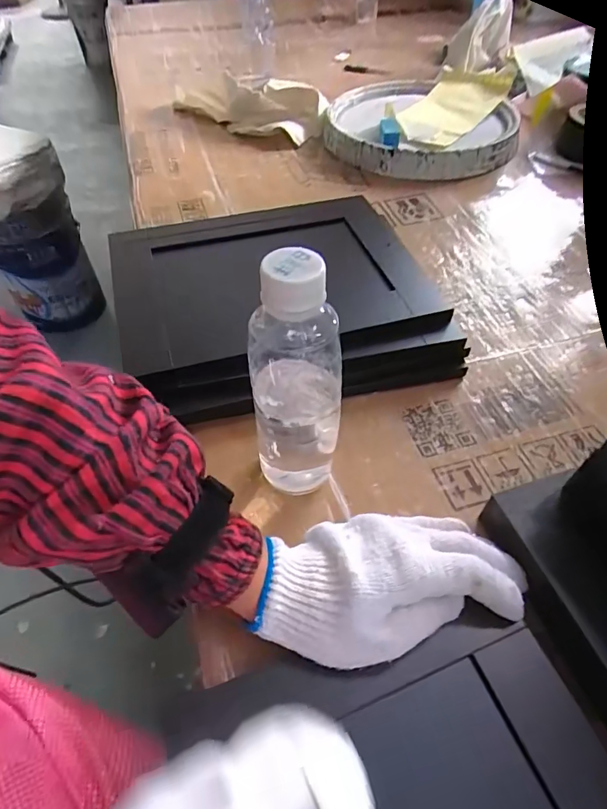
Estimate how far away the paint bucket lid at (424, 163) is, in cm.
69.1
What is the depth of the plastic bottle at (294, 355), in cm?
29.5
